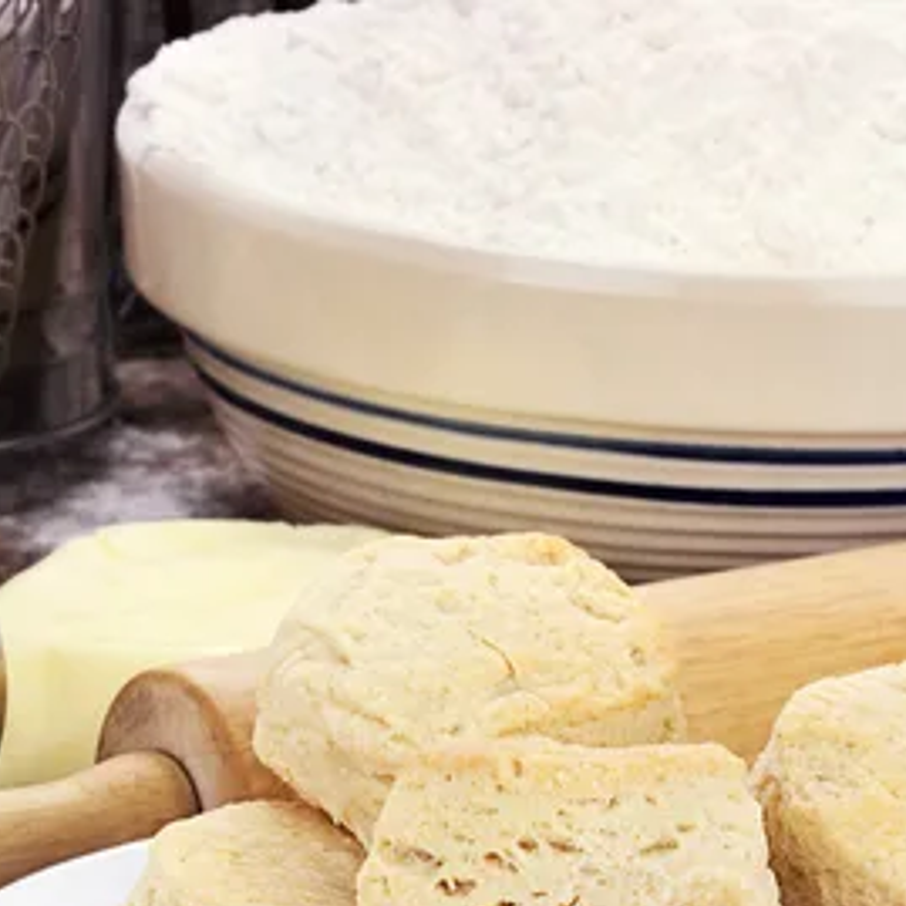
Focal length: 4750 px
[INFO] the stack of biscuits at column 634, row 900 depth: 66 centimeters
[INFO] greater camera distance (the point at column 644, row 836, the stick of butter at column 136, row 621): the stick of butter at column 136, row 621
[INFO] the point at column 139, row 614 range from camera: 86 centimeters
[INFO] nearer to lens (the point at column 668, row 365 / the point at column 129, row 449): the point at column 668, row 365
[INFO] distance from the stick of butter at column 136, row 621 to the stack of biscuits at column 634, row 900: 21 centimeters
